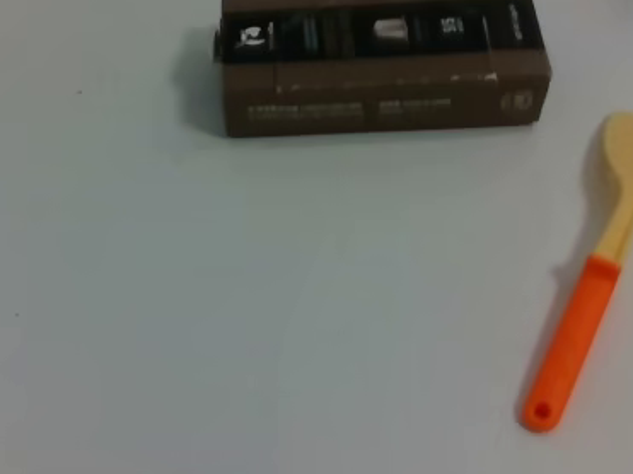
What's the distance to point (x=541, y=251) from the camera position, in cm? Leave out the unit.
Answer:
46.3
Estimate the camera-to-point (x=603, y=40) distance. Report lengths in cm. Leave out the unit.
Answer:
54.3
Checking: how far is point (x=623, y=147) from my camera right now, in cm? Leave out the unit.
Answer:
49.0
